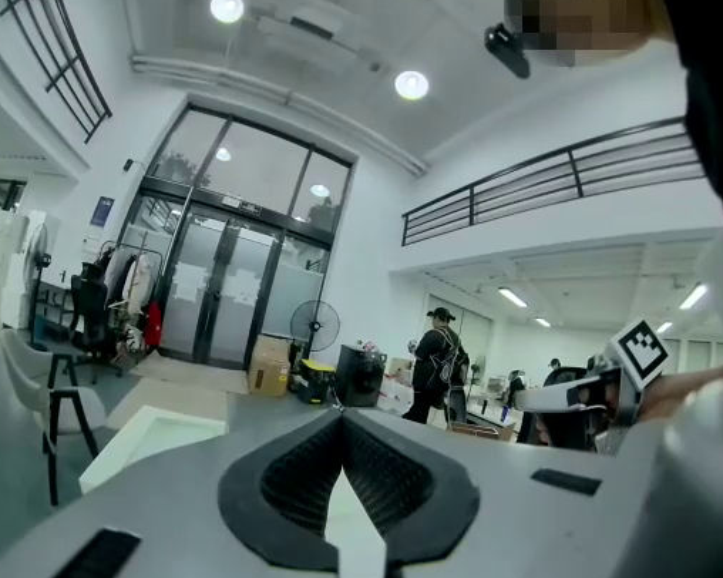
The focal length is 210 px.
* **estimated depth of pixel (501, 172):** 2.71 meters.
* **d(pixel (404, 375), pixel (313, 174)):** 4.23 meters.
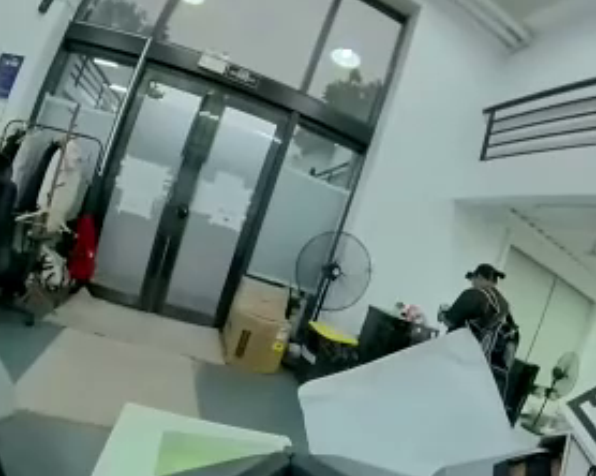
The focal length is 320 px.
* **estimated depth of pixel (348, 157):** 3.69 meters.
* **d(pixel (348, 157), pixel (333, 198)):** 0.50 meters.
